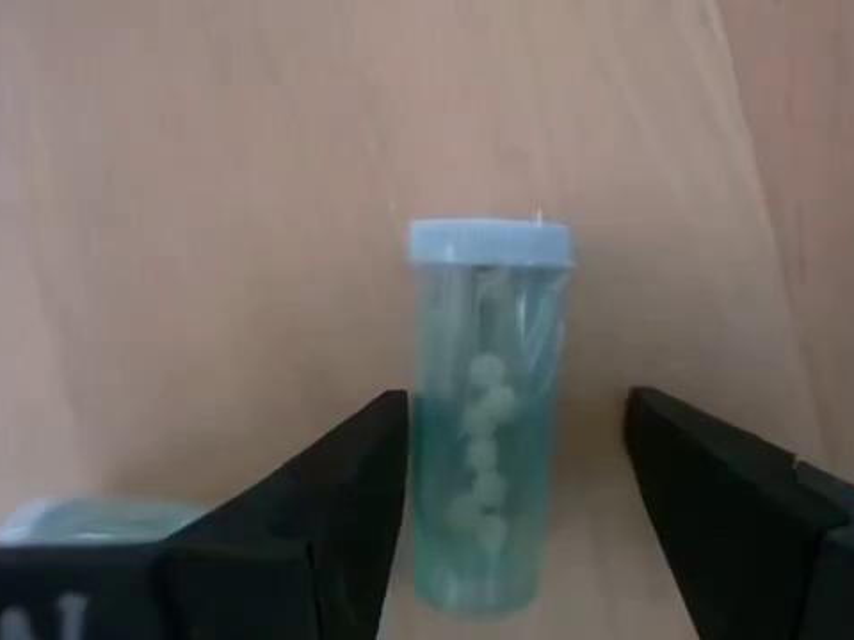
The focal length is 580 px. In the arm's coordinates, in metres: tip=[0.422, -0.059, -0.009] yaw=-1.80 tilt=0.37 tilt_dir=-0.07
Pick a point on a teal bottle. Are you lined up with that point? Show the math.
Teal bottle: pixel (484, 418)
Where the gripper would land: (525, 417)
Gap right in the image ≈ -0.007 m
Gap up in the image ≈ 0.000 m
Image right, in the arm's axes = (cos(yaw), sin(yaw)) = (cos(-1.80), sin(-1.80)) = (-0.227, -0.974)
Image up, in the arm's axes = (-sin(yaw), cos(yaw)) = (0.974, -0.227)
Move = gap right × image right + gap up × image up = -0.007 × (-0.227, -0.974) + 0.000 × (0.974, -0.227) = (0.002, 0.007) m
Goal = tip + move = (0.422, -0.059) + (0.002, 0.007) = (0.424, -0.052) m
Length of the move = √(0.002² + 0.007²) = 0.007 m
Lined up (within 0.02 m)? 0.007 < 0.02, so yes
